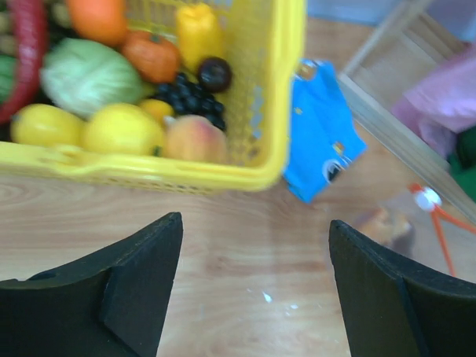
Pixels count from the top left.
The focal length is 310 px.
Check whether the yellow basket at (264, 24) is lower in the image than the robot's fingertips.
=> No.
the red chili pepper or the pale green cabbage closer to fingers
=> The pale green cabbage.
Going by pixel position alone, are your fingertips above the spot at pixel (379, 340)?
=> Yes.
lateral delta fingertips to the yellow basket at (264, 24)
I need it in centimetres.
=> 0.3 cm to the right.
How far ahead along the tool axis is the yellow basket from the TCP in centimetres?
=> 22.8 cm.
